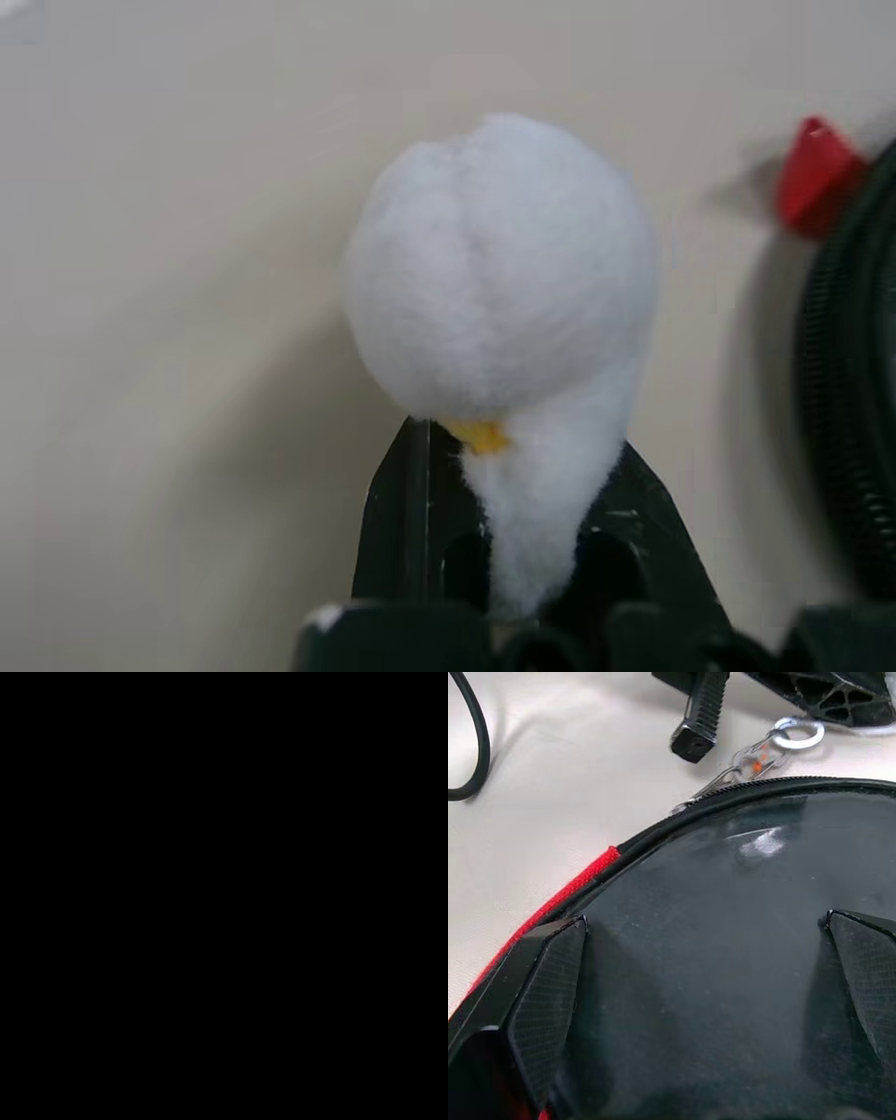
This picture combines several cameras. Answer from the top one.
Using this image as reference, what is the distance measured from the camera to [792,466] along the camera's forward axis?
0.106 meters

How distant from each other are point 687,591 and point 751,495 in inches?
2.30

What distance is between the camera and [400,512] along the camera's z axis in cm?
6.3

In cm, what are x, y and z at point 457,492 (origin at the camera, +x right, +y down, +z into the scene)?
(0.1, 1.8, 6.3)

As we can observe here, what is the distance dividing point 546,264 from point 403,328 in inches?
0.66

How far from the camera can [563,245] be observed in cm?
6.1

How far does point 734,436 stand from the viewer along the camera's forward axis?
110 millimetres

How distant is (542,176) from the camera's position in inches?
2.49

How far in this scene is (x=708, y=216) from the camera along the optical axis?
5.27 inches

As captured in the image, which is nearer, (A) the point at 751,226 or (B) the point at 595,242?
(B) the point at 595,242

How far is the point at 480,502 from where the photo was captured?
6.2cm

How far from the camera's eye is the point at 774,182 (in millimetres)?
137

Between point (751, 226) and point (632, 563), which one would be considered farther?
point (751, 226)

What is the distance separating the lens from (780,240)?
130mm

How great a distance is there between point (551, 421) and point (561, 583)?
0.060ft

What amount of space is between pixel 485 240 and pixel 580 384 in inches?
0.76

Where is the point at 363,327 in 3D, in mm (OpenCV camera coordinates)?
(-10, -1, 65)

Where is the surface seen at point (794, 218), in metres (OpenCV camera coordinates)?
(0.082, -0.028, 0.129)

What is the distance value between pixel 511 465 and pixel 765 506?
0.069 metres

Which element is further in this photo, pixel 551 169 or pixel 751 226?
pixel 751 226
